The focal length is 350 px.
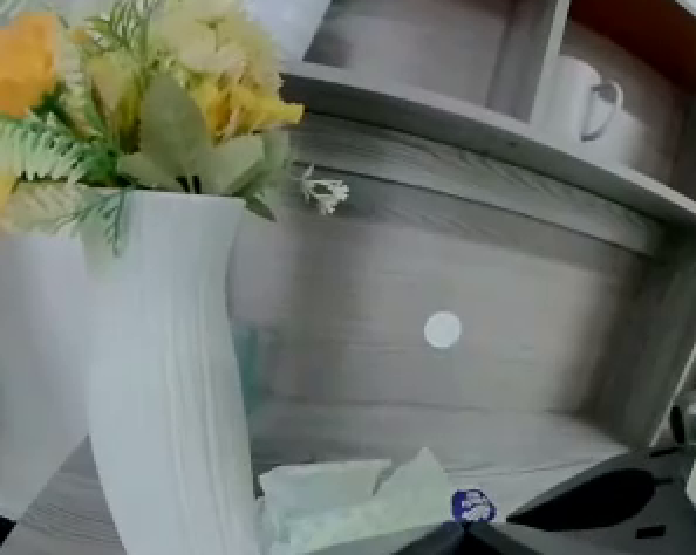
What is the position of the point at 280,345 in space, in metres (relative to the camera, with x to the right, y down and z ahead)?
(-0.084, 0.080, 0.437)

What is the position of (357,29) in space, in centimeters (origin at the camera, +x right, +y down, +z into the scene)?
(-0.4, -27.3, 37.2)

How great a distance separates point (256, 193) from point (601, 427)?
550 mm

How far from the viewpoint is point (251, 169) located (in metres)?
0.16

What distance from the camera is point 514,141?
28.6 cm

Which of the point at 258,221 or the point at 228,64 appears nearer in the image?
the point at 228,64

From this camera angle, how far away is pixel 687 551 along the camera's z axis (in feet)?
0.18

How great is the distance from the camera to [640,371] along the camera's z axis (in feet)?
1.23

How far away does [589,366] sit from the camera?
440 mm

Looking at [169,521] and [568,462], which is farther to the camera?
[568,462]

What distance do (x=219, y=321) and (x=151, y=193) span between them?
0.07 metres

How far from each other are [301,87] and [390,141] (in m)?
0.12

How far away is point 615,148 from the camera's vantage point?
0.38 m

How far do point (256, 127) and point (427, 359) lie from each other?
0.36m

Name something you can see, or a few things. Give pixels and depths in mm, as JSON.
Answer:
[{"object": "white mug", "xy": [591, 106], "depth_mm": 282}]

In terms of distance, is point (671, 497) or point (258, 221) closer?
point (671, 497)

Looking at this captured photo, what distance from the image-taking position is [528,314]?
1.398 ft

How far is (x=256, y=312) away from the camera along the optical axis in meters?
0.43
